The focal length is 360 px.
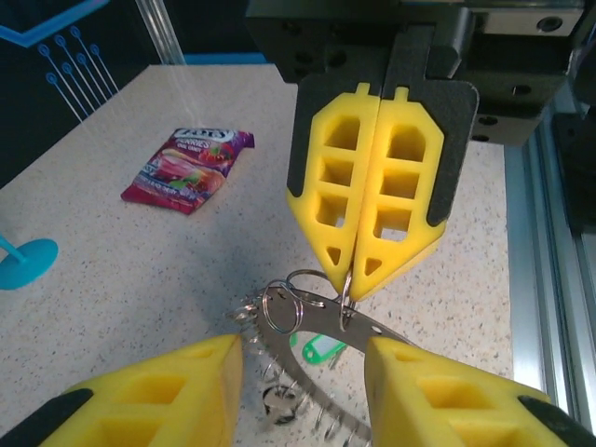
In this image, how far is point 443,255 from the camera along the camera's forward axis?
0.35 m

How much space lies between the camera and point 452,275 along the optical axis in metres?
0.34

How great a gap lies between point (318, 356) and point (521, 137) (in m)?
0.23

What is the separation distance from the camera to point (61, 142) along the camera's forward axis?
627 mm

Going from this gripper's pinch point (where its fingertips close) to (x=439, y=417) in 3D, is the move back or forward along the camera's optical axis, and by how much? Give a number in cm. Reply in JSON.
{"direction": "back", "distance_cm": 3.5}

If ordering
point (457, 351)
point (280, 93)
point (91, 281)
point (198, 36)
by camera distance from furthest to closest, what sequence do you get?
point (198, 36) > point (280, 93) > point (91, 281) > point (457, 351)

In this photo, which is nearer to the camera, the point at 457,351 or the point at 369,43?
the point at 369,43

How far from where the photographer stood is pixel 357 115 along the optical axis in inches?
4.18

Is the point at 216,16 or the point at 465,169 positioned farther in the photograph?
the point at 216,16

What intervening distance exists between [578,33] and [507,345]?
9.96 inches

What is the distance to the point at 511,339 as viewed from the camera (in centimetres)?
28.9

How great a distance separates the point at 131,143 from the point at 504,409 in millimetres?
629

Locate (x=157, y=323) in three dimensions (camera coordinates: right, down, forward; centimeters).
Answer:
(-13.6, 9.8, 35.1)

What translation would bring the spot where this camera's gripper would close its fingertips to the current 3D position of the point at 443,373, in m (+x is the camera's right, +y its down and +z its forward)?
(0.028, -0.004, -0.022)

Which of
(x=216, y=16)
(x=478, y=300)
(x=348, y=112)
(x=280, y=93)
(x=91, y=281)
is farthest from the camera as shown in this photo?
(x=216, y=16)

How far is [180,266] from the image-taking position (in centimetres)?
39.6

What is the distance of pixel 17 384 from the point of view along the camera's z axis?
0.33 m

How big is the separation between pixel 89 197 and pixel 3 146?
0.19 m

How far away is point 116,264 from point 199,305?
0.417ft

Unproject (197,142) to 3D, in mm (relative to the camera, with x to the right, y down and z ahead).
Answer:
(-137, -110, 496)

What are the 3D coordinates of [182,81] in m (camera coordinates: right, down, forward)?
(-0.229, -0.282, 0.719)

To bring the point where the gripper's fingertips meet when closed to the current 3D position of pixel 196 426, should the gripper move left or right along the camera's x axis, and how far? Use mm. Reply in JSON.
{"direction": "left", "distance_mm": 18}

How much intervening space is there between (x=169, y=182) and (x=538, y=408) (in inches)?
17.92

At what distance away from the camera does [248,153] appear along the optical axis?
0.52 metres

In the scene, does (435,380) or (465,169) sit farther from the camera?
(465,169)

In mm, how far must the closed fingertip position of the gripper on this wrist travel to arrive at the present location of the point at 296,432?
214

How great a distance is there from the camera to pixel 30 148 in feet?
1.94
